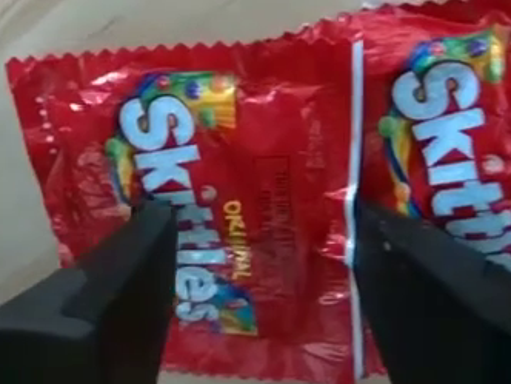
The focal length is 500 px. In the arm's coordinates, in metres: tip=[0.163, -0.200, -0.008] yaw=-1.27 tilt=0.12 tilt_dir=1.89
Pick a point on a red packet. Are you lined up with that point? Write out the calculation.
Red packet: at (207, 127)
Spot straight below the gripper: (265, 217)
Gap right in the picture: about -0.011 m
Gap up in the picture: about 0.025 m
Picture right, in the arm's axes = (cos(yaw), sin(yaw)) = (cos(-1.27), sin(-1.27)) = (0.296, -0.955)
Picture up, in the arm's axes = (-sin(yaw), cos(yaw)) = (0.955, 0.296)
Move = gap right * picture right + gap up * picture up = -0.011 * (0.296, -0.955) + 0.025 * (0.955, 0.296) = (0.021, 0.018) m
New position = tip + move = (0.163, -0.200) + (0.021, 0.018) = (0.184, -0.182) m
Length of the move = sqrt(0.021^2 + 0.018^2) = 0.028 m
Lined up (within 0.02 m)? 0.028 >= 0.02, so no
